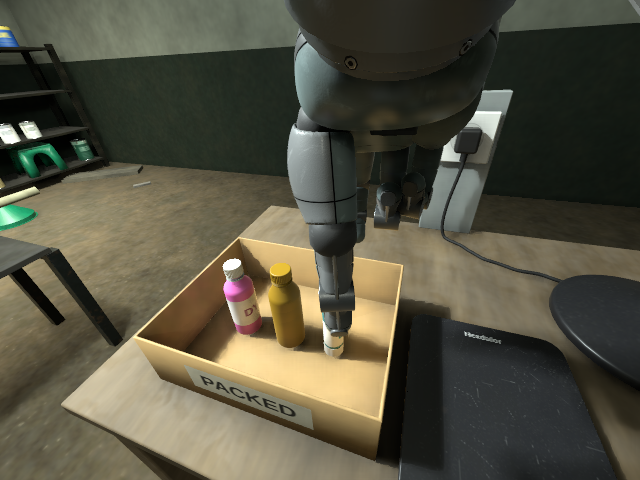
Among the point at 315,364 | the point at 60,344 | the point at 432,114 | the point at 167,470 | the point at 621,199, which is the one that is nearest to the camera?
the point at 432,114

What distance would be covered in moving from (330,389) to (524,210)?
2.33 metres

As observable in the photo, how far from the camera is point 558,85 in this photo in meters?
1.78

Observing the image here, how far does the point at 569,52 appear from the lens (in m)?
1.69

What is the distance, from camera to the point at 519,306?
0.40 meters

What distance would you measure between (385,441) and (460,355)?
129 millimetres

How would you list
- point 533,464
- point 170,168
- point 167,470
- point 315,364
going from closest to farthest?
1. point 533,464
2. point 315,364
3. point 167,470
4. point 170,168

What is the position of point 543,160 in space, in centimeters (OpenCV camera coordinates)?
(166.6, -59.3, 202.9)

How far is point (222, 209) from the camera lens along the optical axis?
2271 millimetres

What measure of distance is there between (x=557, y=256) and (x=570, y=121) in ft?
6.75

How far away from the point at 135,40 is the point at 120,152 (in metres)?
1.40

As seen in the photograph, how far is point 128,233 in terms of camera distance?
6.596ft

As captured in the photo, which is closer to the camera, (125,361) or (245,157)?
(125,361)

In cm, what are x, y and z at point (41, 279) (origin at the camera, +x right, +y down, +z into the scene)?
(-164.6, 23.3, 160.9)

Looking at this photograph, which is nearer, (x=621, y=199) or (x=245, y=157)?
(x=621, y=199)

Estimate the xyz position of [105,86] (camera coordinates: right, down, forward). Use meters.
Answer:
(-2.334, -1.670, 2.961)

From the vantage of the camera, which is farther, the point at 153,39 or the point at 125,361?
the point at 153,39

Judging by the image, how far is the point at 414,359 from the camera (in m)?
0.32

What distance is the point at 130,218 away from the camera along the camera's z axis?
220.9 cm

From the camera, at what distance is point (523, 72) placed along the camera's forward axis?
5.917 feet

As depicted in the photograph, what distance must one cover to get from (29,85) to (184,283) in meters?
3.55

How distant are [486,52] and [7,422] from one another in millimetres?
1603

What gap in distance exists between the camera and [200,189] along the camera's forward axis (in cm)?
265.4
